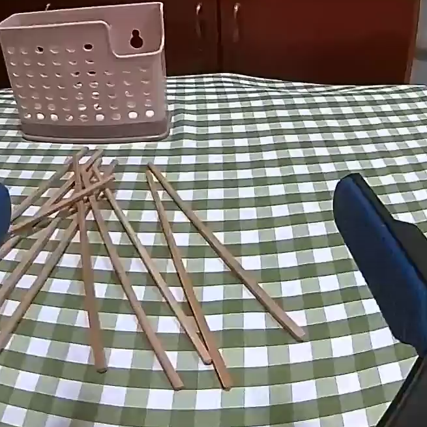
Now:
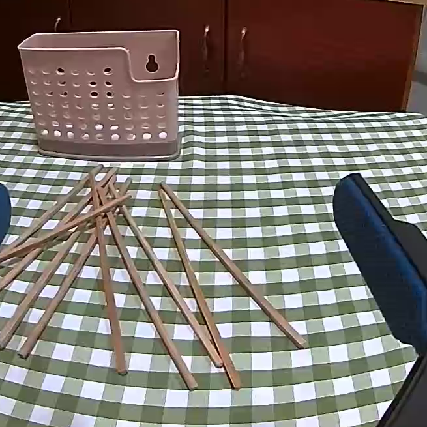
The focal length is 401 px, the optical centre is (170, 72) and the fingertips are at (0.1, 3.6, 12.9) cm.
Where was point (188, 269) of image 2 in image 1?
[175, 255]
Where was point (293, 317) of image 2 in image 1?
[291, 306]
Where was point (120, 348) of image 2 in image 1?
[99, 343]
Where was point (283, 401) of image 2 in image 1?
[279, 402]
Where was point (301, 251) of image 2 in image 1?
[299, 233]
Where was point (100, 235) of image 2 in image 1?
[81, 220]
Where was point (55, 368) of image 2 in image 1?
[30, 365]
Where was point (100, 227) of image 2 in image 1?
[82, 212]
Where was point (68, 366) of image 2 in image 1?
[43, 363]
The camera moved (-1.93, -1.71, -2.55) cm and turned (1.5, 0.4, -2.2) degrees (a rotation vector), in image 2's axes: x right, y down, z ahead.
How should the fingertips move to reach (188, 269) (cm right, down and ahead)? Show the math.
In image 1: (175, 255)
Lens distortion: too large to triangulate
Depth ~ 30.8 cm
Right of the camera ~ 1.6 cm
Down from the camera ~ 16.6 cm
From the fingertips = (right, down, depth) - fingertips = (1.6, 16.6, 30.8) - (0.1, 3.6, 12.9) = (1.5, 13.0, 17.9) cm
Between the fingers? no
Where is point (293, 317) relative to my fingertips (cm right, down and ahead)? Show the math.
In image 1: (291, 306)
Lens distortion: too large to triangulate
Depth ~ 25.7 cm
Right of the camera ~ 9.6 cm
Down from the camera ~ 18.9 cm
From the fingertips = (right, down, depth) - fingertips = (9.6, 18.9, 25.7) - (0.1, 3.6, 12.9) = (9.5, 15.3, 12.8) cm
Between the fingers? no
